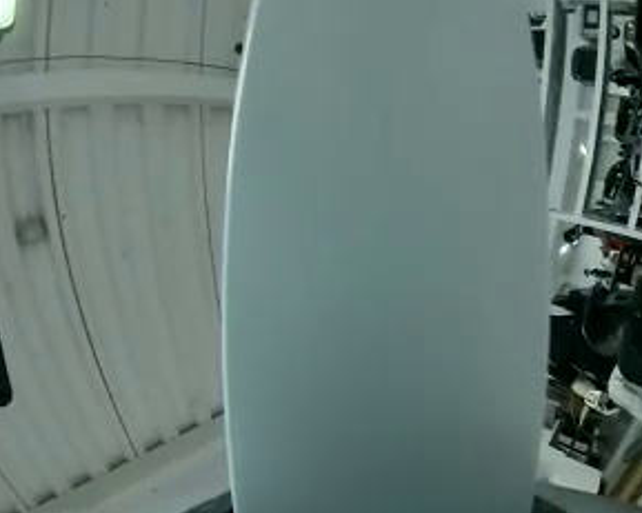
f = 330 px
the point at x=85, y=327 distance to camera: 5.3 ft
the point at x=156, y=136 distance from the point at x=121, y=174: 0.9 ft
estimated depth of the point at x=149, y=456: 6.2 ft
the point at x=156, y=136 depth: 5.6 ft
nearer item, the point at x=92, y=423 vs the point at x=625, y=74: the point at x=92, y=423
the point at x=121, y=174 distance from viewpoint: 5.3 ft
